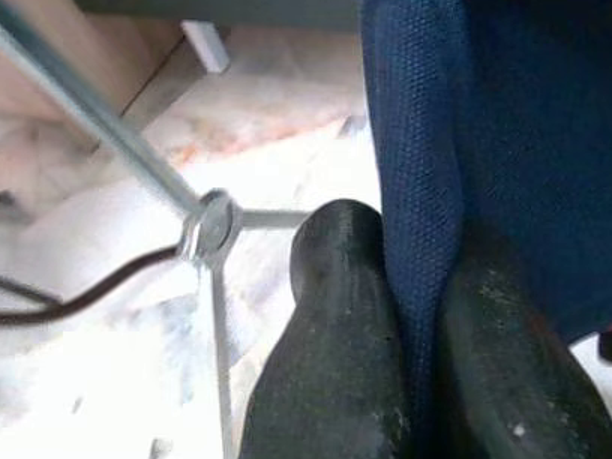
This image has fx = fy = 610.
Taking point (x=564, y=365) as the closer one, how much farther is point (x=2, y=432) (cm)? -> 85.9
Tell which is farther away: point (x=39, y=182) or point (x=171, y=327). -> point (x=39, y=182)
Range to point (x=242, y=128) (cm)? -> 116.3
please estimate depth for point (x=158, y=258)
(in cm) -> 94.2
